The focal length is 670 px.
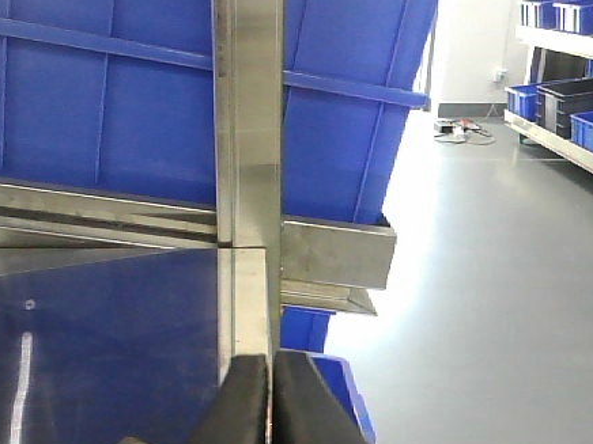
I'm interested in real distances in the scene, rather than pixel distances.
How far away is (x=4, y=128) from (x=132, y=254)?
208 mm

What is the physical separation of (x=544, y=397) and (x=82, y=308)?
1641 mm

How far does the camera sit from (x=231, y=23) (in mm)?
596

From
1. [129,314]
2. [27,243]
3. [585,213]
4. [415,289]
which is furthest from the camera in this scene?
[585,213]

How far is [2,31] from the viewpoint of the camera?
656 mm

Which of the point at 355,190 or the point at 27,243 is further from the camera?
the point at 355,190

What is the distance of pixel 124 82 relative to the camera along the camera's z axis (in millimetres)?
695

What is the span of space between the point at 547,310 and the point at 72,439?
222.6cm

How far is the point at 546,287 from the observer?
2.544 metres

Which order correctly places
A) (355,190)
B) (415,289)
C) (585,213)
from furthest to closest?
(585,213) → (415,289) → (355,190)

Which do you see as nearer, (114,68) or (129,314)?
(129,314)

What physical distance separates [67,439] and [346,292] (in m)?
0.430

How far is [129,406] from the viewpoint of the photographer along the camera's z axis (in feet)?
1.355

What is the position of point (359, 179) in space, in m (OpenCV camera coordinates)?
(0.071, -0.047, 0.755)

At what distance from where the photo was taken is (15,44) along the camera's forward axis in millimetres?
675

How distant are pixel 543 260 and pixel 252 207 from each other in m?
2.359

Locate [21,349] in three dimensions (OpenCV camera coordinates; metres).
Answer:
(-0.194, 0.091, 0.472)

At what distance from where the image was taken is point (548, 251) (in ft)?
9.337

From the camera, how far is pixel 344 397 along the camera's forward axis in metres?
1.190

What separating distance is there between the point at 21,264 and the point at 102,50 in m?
0.225

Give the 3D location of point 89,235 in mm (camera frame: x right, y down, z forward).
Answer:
(-208, 14, 673)

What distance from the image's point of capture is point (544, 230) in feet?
10.089
